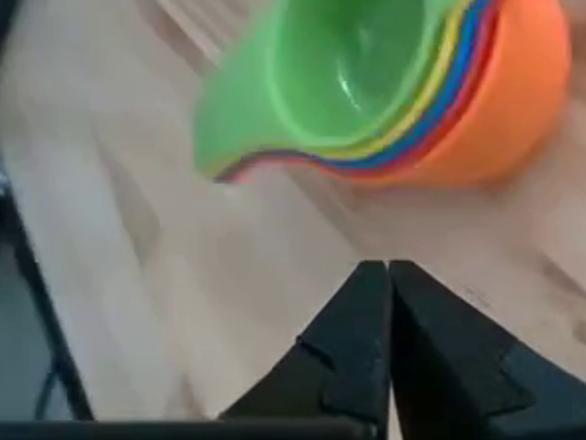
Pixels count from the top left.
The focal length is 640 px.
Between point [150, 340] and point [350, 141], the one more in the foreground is point [350, 141].
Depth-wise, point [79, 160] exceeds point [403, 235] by 0.226m.
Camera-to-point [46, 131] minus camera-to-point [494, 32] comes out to 0.365m.
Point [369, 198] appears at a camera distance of 0.257m.
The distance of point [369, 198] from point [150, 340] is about 0.178m.
